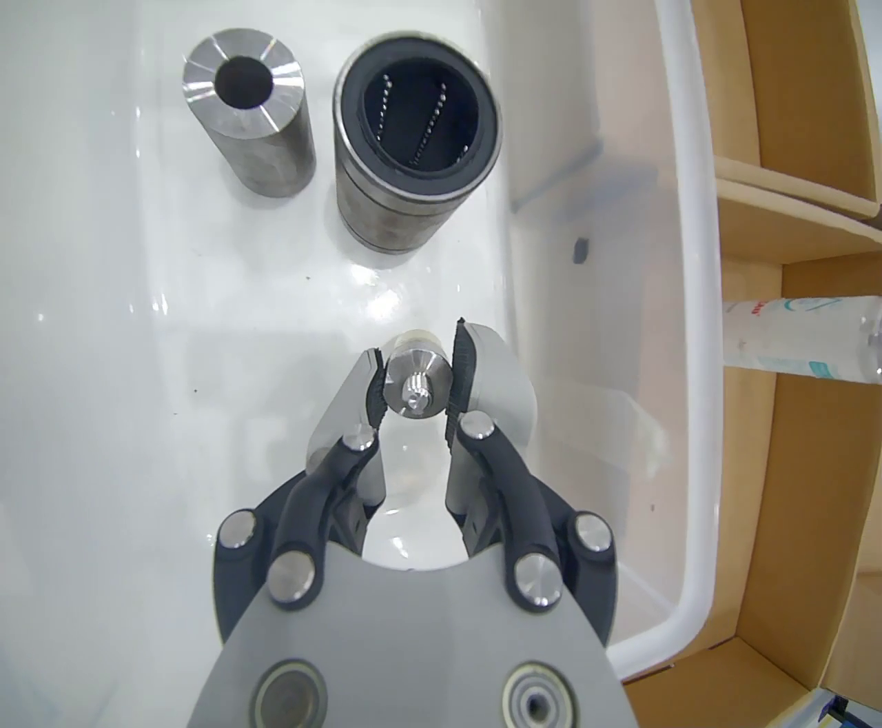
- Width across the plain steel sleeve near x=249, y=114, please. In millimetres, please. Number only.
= 37
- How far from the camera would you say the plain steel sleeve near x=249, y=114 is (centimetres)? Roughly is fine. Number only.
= 10
